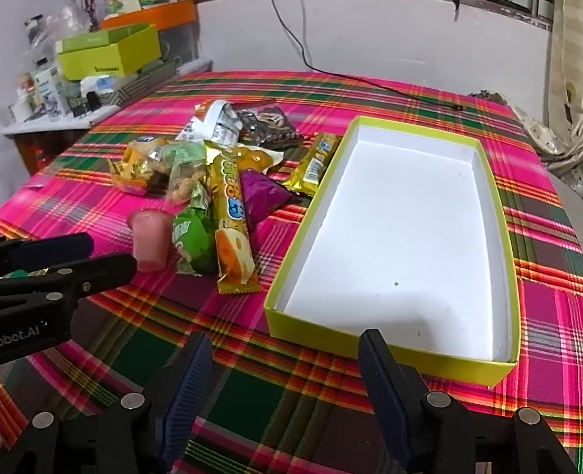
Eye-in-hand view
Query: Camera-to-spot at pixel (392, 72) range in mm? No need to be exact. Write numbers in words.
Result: Seven hundred fifty millimetres.
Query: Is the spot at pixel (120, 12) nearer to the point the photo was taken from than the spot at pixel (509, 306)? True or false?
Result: False.
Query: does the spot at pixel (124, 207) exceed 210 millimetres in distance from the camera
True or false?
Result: True.
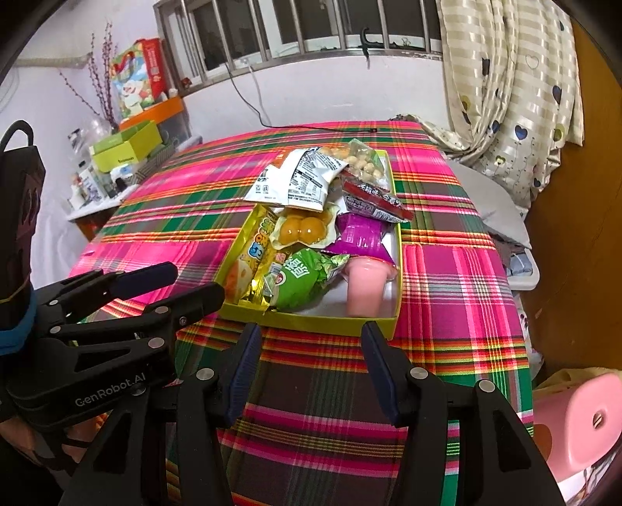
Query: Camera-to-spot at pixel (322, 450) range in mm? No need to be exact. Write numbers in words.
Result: One hundred twenty-four millimetres.
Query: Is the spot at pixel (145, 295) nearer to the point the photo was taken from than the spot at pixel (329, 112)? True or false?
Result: True.
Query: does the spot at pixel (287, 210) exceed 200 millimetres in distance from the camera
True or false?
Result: True.
